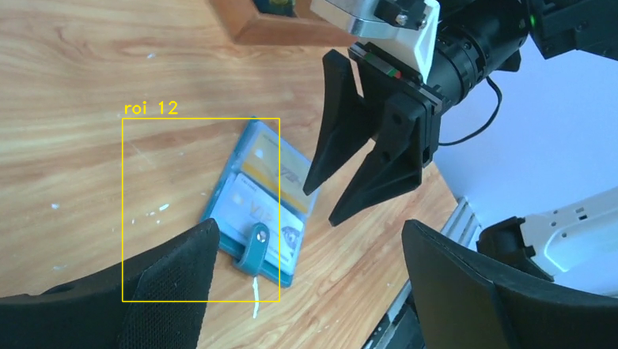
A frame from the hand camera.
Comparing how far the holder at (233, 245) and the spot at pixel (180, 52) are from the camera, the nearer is the holder at (233, 245).
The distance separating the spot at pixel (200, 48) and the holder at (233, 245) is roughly 22.4 cm.
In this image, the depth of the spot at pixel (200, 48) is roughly 37.5 cm.
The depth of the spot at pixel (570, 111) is 62.7 cm.
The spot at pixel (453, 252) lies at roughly 10.2 cm from the camera.
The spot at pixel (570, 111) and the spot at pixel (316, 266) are 59.2 cm apart.
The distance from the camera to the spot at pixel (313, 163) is 28.4 cm.
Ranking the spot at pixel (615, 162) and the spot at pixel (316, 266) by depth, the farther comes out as the spot at pixel (615, 162).
